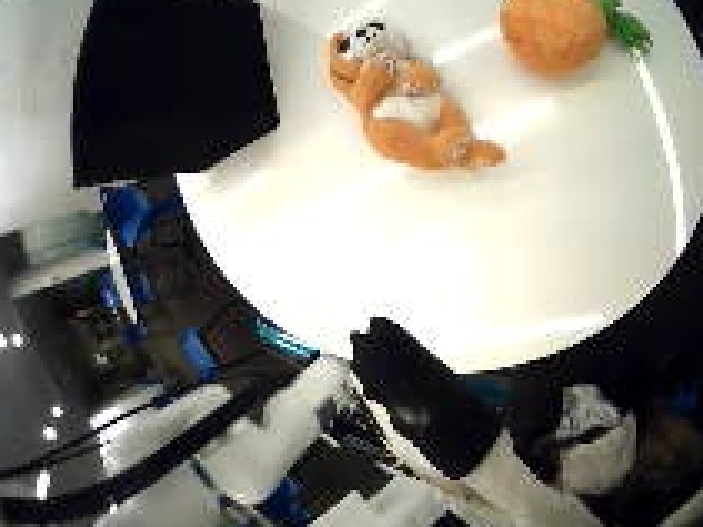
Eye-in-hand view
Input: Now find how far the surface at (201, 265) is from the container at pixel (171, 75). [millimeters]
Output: I get 2450 mm.
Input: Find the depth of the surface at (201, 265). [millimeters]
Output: About 2266 mm from the camera.
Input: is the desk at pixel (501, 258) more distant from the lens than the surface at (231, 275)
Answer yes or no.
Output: no
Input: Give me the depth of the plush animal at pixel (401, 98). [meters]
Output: It's about 0.206 m away.
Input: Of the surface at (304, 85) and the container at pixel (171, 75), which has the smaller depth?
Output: The container at pixel (171, 75), it seems.
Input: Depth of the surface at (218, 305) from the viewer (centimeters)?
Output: Estimated at 226.9 cm.
